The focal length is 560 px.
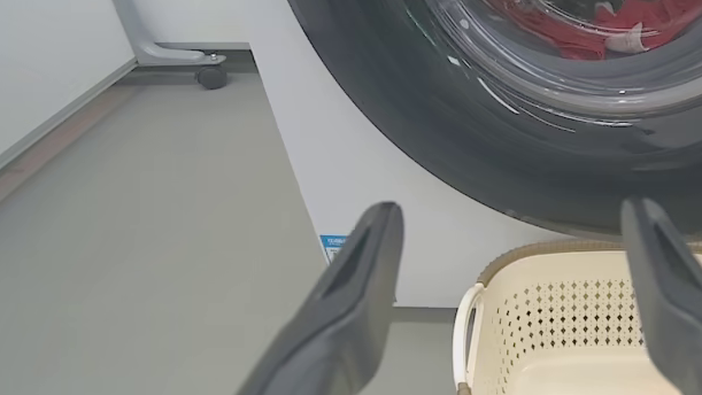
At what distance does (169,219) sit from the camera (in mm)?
971

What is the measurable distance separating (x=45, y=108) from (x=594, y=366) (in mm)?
1023

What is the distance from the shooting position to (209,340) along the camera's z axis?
754mm

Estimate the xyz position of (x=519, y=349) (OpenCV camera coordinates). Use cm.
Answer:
(17.8, 16.4, 59.0)

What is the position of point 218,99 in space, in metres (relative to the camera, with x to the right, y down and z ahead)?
(-0.267, -0.208, 1.286)

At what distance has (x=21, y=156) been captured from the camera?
1176mm

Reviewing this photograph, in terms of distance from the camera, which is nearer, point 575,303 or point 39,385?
point 575,303

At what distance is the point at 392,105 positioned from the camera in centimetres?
47.6

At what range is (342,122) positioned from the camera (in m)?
0.548

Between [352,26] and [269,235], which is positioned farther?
[269,235]

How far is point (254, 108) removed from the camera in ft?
4.000

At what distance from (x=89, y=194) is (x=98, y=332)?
1.117 feet

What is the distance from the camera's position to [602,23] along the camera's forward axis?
1.526 ft

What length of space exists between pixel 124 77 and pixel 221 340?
0.858 metres

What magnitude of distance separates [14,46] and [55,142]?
23.0 centimetres

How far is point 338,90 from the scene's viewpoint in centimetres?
52.7

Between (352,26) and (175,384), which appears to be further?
(175,384)

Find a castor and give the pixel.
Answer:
[209,76]
